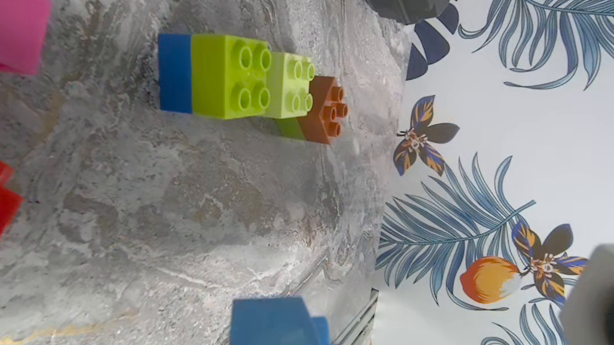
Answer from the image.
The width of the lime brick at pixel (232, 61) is 33 millimetres.
